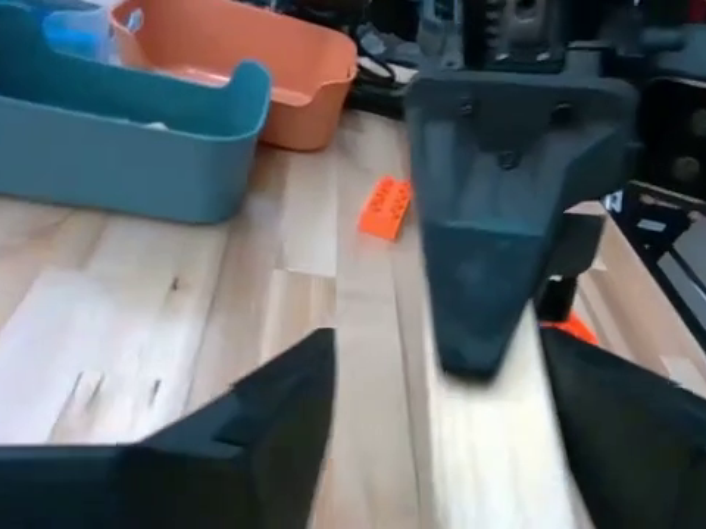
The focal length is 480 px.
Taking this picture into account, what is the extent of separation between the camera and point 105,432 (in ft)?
0.77

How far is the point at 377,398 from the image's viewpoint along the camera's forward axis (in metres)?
0.28

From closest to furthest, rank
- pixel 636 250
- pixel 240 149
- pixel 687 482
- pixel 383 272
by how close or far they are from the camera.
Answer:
pixel 687 482 → pixel 240 149 → pixel 383 272 → pixel 636 250

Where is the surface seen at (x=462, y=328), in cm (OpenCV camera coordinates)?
(2.4, 1.4, 10.0)

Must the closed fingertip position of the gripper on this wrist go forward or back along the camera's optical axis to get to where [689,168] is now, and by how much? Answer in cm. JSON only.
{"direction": "forward", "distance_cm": 4.2}

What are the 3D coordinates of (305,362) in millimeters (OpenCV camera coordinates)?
(-8, 18, 86)

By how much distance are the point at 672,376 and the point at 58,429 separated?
16.00 inches

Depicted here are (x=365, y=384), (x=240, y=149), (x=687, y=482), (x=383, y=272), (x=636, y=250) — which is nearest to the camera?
(x=687, y=482)

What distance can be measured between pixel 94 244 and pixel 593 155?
30.5 cm

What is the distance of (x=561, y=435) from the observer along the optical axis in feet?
0.29

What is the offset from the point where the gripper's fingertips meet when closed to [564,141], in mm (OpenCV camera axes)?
(35, -52, 11)

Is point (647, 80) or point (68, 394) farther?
point (68, 394)

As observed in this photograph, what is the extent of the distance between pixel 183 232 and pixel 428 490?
0.23 metres

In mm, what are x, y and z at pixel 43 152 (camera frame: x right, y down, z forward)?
(-183, -67, 298)

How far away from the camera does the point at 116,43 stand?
409mm

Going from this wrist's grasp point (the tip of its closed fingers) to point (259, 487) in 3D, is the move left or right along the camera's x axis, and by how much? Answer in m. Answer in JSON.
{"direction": "left", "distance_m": 0.031}

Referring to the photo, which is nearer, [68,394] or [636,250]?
[68,394]

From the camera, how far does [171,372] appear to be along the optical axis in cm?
26.5

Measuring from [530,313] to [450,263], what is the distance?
0.069 feet

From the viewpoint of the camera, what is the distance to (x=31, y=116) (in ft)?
0.92

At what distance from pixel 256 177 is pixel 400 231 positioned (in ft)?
0.44

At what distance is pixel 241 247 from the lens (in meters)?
0.35

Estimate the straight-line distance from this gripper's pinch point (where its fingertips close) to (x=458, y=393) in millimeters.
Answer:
15

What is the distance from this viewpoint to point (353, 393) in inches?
11.00

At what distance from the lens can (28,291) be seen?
0.28m

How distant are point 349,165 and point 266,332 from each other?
0.23m
